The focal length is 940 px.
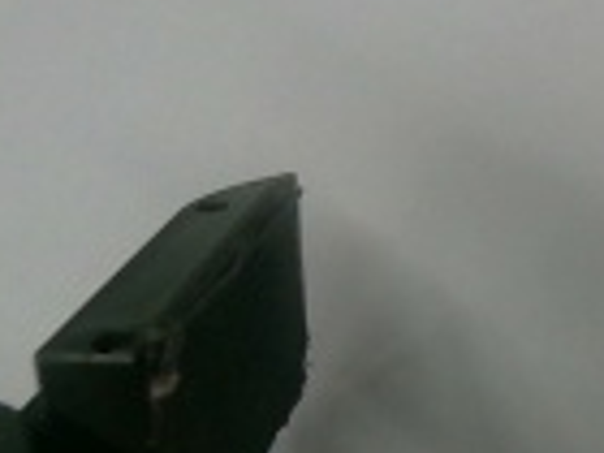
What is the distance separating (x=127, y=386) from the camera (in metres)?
0.07

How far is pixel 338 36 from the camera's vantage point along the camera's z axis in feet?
0.48

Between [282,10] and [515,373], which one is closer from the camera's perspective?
[515,373]

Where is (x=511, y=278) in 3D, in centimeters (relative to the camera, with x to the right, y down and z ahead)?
(2.7, 0.7, 12.0)

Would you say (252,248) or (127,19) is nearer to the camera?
(252,248)

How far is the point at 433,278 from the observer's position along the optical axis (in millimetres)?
122

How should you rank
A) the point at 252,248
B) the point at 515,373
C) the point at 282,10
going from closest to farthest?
the point at 252,248
the point at 515,373
the point at 282,10

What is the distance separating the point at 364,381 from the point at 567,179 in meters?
0.04

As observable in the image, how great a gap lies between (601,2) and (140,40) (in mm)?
71

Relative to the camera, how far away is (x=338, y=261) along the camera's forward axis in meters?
0.13

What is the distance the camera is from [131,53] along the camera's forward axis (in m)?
0.15

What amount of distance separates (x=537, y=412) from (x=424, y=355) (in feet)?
0.05

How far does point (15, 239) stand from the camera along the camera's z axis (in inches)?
5.39

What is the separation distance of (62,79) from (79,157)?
1.5 cm

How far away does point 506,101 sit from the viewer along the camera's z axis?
0.439ft

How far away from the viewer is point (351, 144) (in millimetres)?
135

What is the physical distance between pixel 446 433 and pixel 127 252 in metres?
0.05

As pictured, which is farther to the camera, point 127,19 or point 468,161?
point 127,19

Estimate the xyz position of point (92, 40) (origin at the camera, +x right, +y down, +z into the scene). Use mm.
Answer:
(-30, -28, 152)

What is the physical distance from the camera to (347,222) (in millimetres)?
129

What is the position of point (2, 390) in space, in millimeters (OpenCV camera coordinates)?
(-35, 20, 125)

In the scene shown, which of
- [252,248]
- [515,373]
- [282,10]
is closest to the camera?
[252,248]
